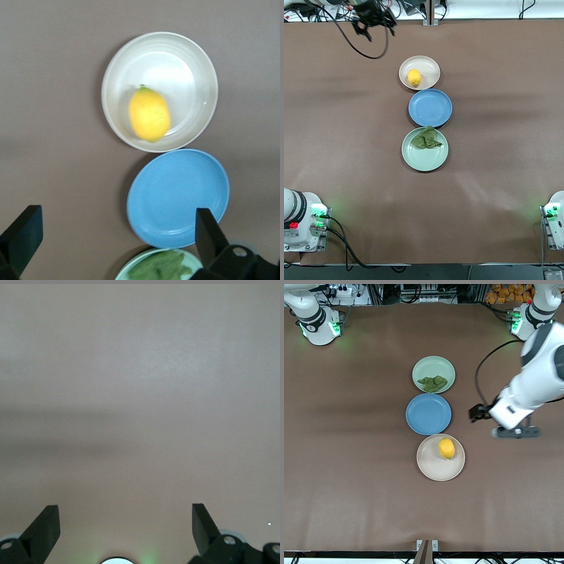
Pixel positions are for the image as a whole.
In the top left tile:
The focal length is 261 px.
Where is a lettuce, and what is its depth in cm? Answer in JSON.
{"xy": [164, 268], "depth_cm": 49.9}
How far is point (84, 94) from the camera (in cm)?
42.4
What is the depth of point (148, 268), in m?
0.492
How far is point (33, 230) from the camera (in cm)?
13.7
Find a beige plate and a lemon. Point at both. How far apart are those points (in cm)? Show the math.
Beige plate: pixel (198, 69), depth: about 44.3 cm
Lemon: pixel (149, 113), depth: about 39.0 cm
Gap in the image plane: about 11.6 cm
Depth gap = 44.3 - 39.0 = 5.3 cm
Total distance = sqrt(gap in the image plane^2 + depth gap^2) = sqrt(11.6^2 + 5.3^2) = 12.8 cm
